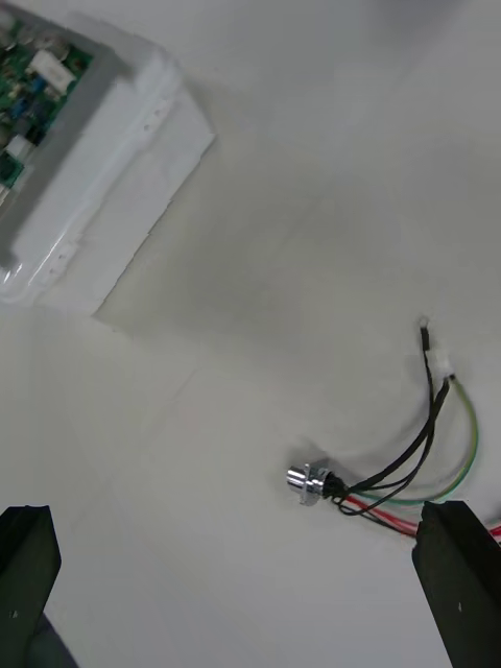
Prompt: What's the straight distance from the spot at pixel column 81, row 130 over to the spot at pixel column 420, row 432? Give it in centimeters. Round it.
Response: 35

Prompt: The spot at pixel column 61, row 262 is how far from the camera? Give it in centimeters. Round it.
Response: 35

Prompt: Who is nearer to the camera, the spot at pixel column 237, row 599 or the spot at pixel column 270, row 228?
Response: spot at pixel column 237, row 599

Prompt: Now determine: the spot at pixel column 42, row 315 or the spot at pixel column 339, row 85, which is farther from the camera?
Response: spot at pixel column 42, row 315

Prompt: Give me the depth of the spot at pixel column 81, row 130. Give it in centimeters. Round it.
Response: 31

